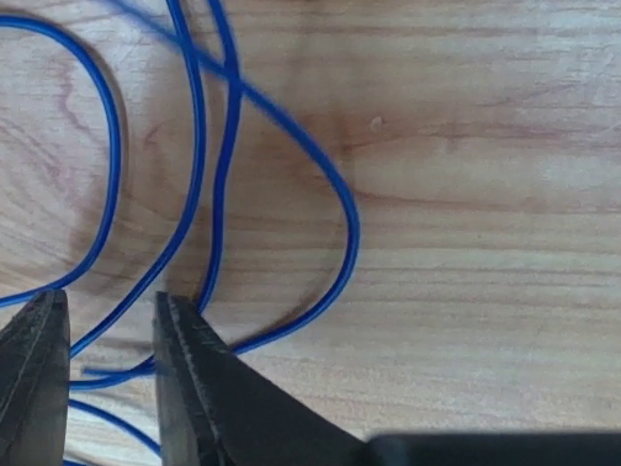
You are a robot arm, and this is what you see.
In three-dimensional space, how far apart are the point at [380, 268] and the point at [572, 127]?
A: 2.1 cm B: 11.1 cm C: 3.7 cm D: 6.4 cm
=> C
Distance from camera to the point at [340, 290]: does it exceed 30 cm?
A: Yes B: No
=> B
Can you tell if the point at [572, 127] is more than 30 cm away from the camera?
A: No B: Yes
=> A
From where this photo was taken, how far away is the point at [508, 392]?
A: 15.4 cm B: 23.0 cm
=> A
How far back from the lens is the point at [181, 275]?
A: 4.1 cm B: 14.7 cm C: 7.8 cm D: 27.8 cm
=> B
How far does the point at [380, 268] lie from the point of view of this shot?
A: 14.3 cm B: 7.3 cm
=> A
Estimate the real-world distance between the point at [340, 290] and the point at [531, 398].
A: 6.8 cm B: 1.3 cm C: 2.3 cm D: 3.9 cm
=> D
